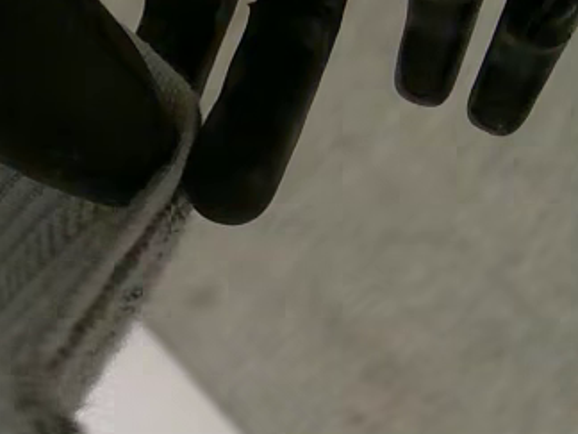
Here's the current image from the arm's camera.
How far into the scene is the spot at pixel (493, 422), counting from the camera?
a: 0.374 metres
b: 0.667 metres
c: 0.210 metres
=> b
Determine the distance from the spot at pixel (523, 349) to the spot at pixel (411, 141).
a: 0.120 metres
b: 0.220 metres
=> b
what depth is the spot at pixel (470, 250) at
a: 0.676 metres
b: 1.354 metres
=> a
Checking: how far is the spot at pixel (470, 250) from the spot at pixel (314, 252)?
a: 0.078 metres
b: 0.541 metres
c: 0.148 metres
d: 0.283 metres
=> c
Measure the spot at pixel (441, 392) to the spot at pixel (559, 141), straight line.
a: 0.533 metres
b: 2.373 metres
c: 1.125 metres
d: 0.253 metres
=> d
How far is the spot at pixel (559, 141) from where the picture was taken?
a: 0.429 metres
b: 0.659 metres
=> b
